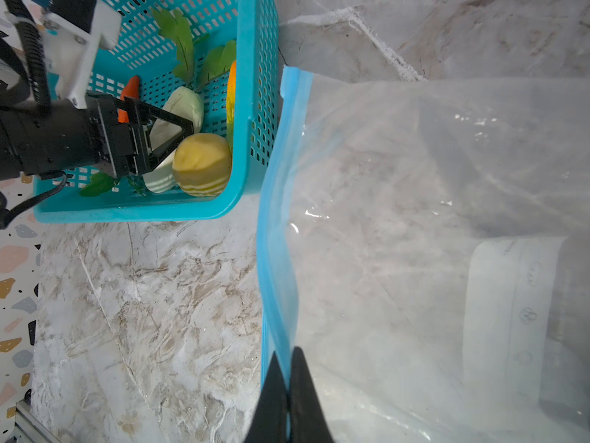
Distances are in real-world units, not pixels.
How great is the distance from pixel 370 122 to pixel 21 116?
0.931 ft

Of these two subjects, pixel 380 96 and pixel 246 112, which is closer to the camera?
pixel 246 112

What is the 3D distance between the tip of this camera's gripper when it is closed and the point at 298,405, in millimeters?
29

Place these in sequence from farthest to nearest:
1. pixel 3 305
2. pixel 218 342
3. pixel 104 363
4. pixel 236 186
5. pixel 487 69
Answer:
pixel 3 305 → pixel 104 363 → pixel 218 342 → pixel 487 69 → pixel 236 186

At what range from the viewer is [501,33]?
0.191 meters

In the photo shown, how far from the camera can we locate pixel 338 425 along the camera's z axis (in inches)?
9.12

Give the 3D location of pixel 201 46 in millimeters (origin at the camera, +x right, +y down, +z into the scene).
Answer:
(-126, -220, 328)

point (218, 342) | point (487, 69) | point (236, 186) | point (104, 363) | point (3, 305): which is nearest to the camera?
point (236, 186)

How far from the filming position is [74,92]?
0.677 feet

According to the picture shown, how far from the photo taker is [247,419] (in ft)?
0.906

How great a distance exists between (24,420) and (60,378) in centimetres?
19.5

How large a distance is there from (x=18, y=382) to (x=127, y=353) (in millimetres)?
448

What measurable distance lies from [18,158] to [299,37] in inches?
10.80

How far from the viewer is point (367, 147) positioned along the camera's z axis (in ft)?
0.757

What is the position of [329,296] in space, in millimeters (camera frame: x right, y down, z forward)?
(33, 68, 241)

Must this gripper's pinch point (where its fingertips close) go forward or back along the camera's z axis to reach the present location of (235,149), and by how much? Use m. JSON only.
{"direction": "forward", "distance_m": 0.073}

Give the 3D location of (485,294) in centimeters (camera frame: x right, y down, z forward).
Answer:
(14.1, 5.0, 18.8)

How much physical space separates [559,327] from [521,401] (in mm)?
54

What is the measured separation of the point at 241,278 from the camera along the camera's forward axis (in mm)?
289

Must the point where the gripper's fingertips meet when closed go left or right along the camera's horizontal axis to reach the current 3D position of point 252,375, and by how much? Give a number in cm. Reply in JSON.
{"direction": "left", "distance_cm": 4.4}

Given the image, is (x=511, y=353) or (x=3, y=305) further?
(x=3, y=305)

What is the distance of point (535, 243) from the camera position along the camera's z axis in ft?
0.583

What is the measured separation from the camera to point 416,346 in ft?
0.678

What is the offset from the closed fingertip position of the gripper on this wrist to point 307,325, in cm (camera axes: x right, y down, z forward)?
(1.6, 4.8, 15.5)

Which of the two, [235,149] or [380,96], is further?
[380,96]

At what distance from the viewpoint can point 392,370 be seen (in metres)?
0.213

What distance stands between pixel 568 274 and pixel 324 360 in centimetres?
19.2
